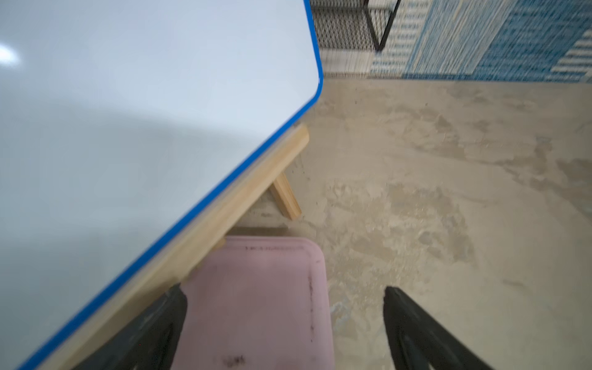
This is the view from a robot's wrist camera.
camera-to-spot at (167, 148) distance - 10.3 cm
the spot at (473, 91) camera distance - 34.2 cm
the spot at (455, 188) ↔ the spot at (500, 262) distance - 7.7 cm
